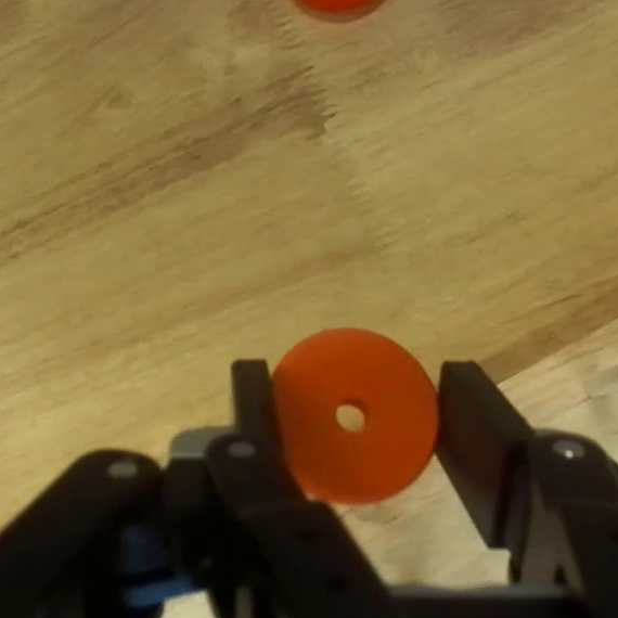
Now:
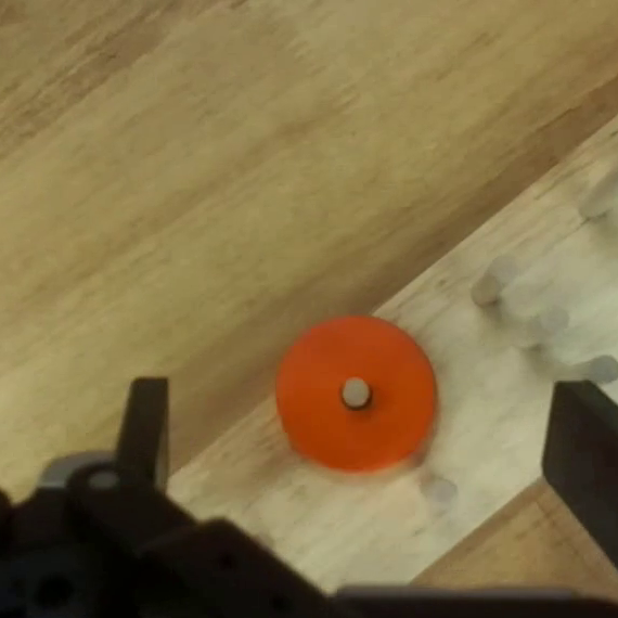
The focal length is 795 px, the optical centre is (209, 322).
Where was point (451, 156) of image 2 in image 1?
[465, 311]
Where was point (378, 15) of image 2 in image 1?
[430, 175]
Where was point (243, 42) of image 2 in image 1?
[310, 171]
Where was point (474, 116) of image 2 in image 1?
[492, 281]
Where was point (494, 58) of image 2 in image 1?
[520, 235]
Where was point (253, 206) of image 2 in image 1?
[288, 315]
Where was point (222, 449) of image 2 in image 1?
hidden
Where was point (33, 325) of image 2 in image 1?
[80, 373]
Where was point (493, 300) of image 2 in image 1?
hidden
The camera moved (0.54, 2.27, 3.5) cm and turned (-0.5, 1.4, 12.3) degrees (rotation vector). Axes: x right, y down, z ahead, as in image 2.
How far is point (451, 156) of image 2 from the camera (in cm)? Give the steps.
Same point in image 1: (465, 311)
Lens distortion: small
With the camera's turn undone = (465, 311) rotated by (0.5, -1.4, -12.3) degrees = (435, 252)
Shift in y = 252 − 156 = 96 px
Pixels from centre = 252 − 322 = -70 px
Depth = (focal length × move down − pixels from centre × move ahead) / shift = (795 × 2.27 − (-70) × 3.5) / 96 = (1804.65 − (-245)) / 96 = 2049.65 / 96 = 21.4 cm
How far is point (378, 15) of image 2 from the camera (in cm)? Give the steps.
Same point in image 1: (430, 175)
Lens distortion: small
With the camera's turn undone = (430, 175) rotated by (0.5, -1.4, -12.3) degrees = (373, 127)
Shift in y = 127 − 15 = 112 px
Pixels from centre = 127 − 322 = -195 px
Depth = (focal length × move down − pixels from centre × move ahead) / shift = (795 × 2.27 − (-195) × 3.5) / 112 = (1804.65 − (-682.5)) / 112 = 2487.15 / 112 = 22.2 cm
